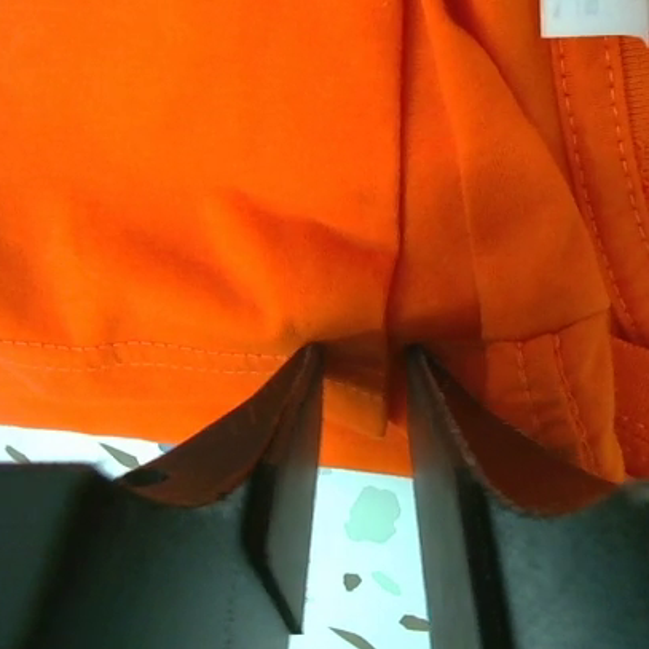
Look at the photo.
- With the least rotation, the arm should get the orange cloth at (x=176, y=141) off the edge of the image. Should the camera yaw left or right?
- Right.
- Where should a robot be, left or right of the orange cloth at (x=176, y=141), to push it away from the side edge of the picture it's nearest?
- Left.
